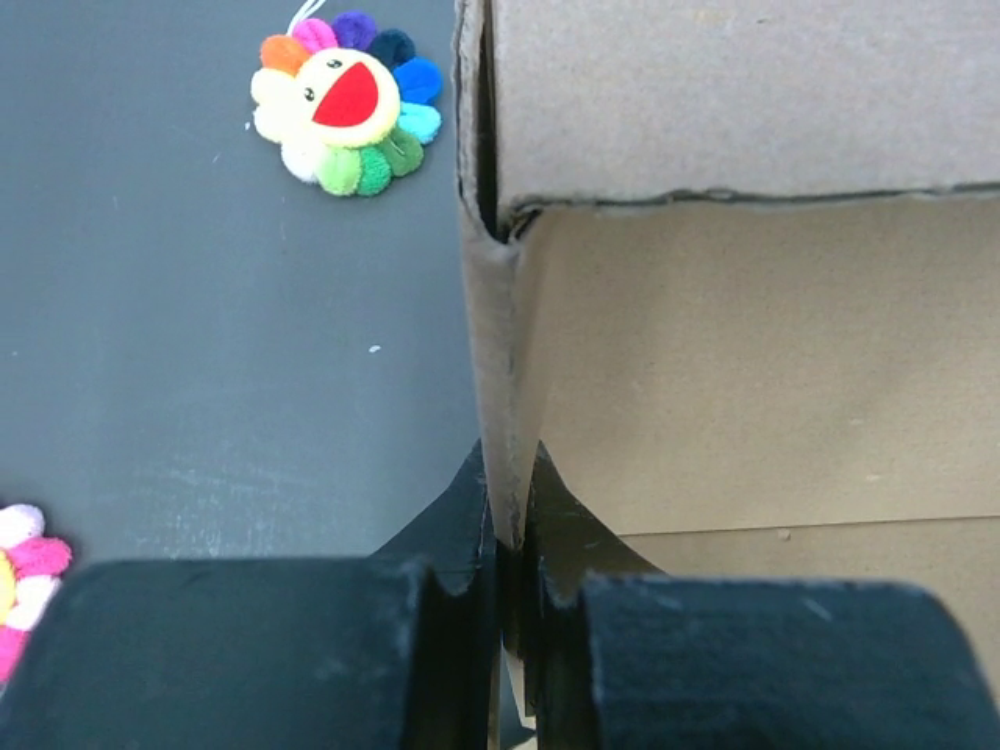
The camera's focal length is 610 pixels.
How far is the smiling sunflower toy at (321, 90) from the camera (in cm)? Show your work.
True size ≈ 6.8 cm
Endpoints: (261, 62), (429, 142)
Size in the image = √((429 - 261)² + (142 - 62)²) = 186 px
Depth = focal length · true size / size in the image = 610 · 6.8 / 186 = 22.3 cm
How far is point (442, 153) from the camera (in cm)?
24.6
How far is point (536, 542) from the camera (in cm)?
8.6
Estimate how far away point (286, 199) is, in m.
0.237
